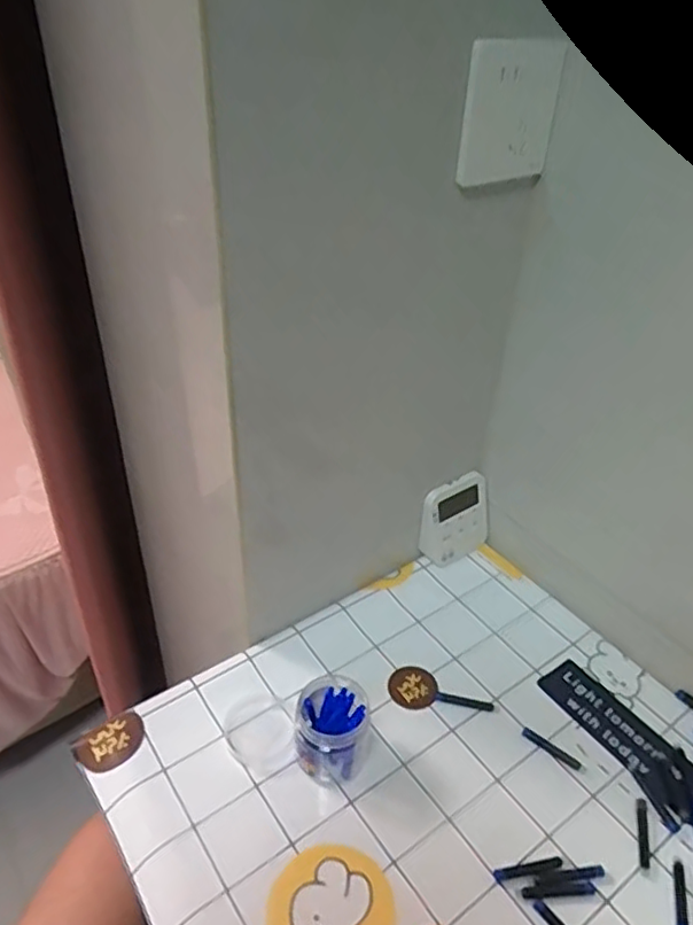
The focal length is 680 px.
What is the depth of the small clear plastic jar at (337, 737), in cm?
48.3
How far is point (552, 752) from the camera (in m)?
0.50
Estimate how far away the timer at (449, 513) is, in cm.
65.5
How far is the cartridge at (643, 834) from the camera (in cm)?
46.2
